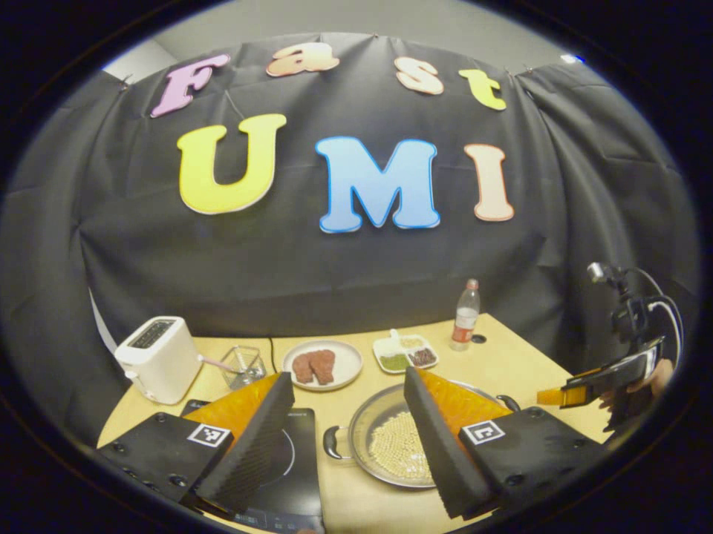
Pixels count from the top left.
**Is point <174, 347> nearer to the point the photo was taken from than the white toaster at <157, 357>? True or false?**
false

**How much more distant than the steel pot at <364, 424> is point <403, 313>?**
approximately 42.8 cm

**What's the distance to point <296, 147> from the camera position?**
approximately 60.6 cm

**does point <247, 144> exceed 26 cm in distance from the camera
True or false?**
true

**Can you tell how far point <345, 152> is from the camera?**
approximately 62.7 cm

